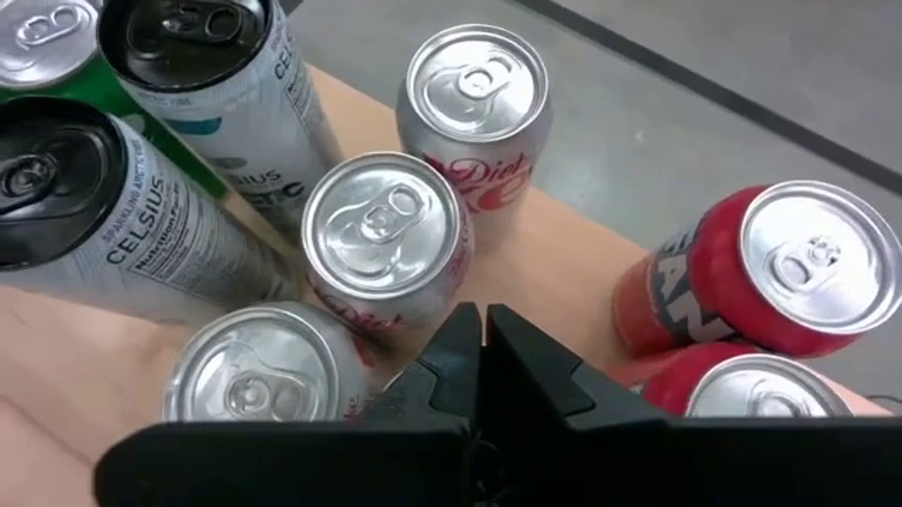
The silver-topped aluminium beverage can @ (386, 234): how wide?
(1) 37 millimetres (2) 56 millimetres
(2)
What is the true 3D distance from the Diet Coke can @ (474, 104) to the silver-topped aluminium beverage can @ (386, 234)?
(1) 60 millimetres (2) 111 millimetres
(1)
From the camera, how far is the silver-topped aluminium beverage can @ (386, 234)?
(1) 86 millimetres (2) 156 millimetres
(2)
